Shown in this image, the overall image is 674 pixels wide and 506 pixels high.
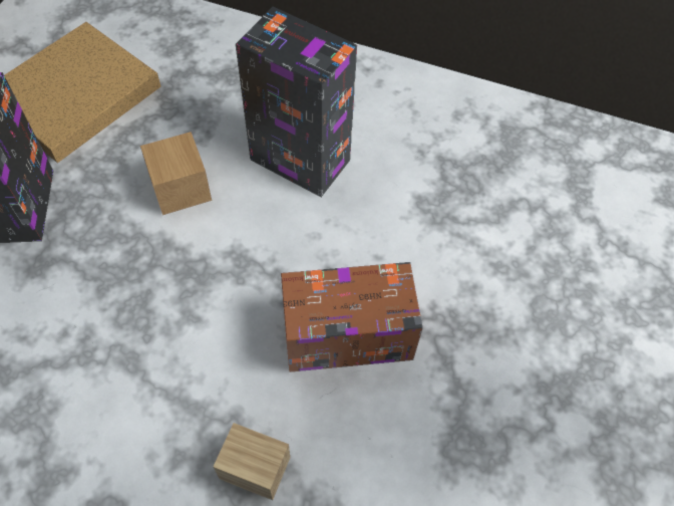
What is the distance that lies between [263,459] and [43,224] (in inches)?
14.38

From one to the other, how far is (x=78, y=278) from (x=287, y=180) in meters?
0.25

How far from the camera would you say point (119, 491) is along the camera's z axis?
0.64m

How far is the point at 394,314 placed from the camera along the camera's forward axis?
64.8 cm

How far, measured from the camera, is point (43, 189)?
2.558 feet

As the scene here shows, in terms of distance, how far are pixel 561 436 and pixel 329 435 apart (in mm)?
217

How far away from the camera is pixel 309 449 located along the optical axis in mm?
661

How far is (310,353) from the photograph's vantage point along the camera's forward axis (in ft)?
2.18

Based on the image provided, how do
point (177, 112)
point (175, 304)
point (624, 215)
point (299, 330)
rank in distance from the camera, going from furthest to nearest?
point (177, 112), point (624, 215), point (175, 304), point (299, 330)

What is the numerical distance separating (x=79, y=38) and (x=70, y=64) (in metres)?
0.04

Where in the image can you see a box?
(78,88)

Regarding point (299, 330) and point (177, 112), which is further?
point (177, 112)

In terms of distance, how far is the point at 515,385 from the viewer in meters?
0.70

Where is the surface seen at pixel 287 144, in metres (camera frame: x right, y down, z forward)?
(-0.053, -0.115, 0.760)

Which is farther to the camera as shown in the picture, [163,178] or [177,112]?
[177,112]

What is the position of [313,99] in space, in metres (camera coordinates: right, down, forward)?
(-0.022, -0.144, 0.677)

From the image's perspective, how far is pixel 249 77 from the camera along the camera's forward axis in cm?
70.7

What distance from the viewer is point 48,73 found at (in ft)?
2.81
